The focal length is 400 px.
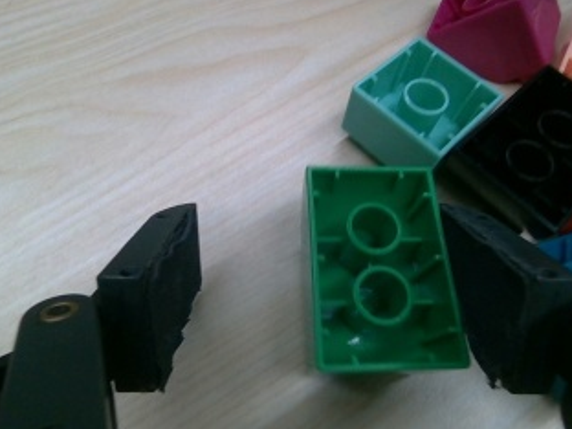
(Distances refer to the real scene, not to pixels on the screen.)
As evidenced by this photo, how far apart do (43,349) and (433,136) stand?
112 millimetres

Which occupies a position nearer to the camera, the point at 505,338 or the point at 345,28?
the point at 505,338

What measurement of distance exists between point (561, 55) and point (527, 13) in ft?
0.065

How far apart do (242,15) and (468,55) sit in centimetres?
8.7

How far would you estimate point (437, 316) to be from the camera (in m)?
0.076

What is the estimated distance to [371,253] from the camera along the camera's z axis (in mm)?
79

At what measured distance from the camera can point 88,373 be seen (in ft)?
0.177

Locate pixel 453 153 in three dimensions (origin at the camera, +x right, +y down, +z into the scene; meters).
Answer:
(0.044, -0.016, 0.105)

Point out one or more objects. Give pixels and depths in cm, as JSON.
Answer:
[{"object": "mint brick", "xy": [420, 103], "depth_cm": 12.1}, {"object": "green brick", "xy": [380, 272], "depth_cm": 7.8}, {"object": "black brick", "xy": [550, 145], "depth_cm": 10.9}]

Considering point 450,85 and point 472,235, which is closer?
point 472,235

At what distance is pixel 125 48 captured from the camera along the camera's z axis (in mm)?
146

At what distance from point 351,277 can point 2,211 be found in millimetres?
104

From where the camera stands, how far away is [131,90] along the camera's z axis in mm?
138

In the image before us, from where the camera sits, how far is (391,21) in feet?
0.521

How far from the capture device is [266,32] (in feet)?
0.502

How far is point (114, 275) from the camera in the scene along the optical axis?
2.63 inches

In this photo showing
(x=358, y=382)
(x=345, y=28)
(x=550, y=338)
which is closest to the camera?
(x=550, y=338)

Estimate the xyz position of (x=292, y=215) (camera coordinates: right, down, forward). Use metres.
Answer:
(0.002, 0.000, 0.121)
